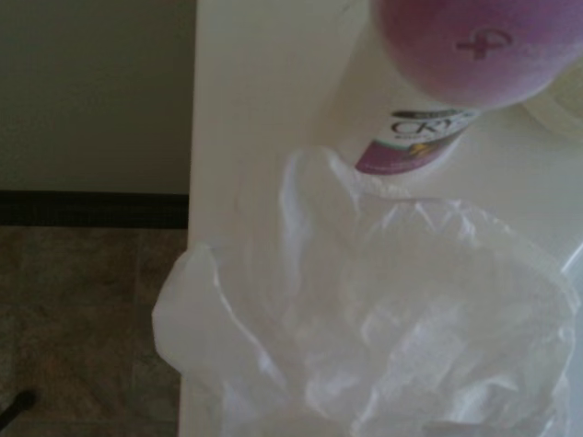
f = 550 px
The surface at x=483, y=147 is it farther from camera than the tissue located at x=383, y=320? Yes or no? yes
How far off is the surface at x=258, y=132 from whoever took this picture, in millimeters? Roughly 194 millimeters from the viewpoint.
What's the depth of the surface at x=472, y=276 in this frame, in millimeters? It's roughly 173 millimeters from the lens.
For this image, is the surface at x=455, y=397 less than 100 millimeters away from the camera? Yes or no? no
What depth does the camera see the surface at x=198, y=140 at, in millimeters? Around 193 millimeters.
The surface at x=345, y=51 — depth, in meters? Somewhere near 0.199 meters.
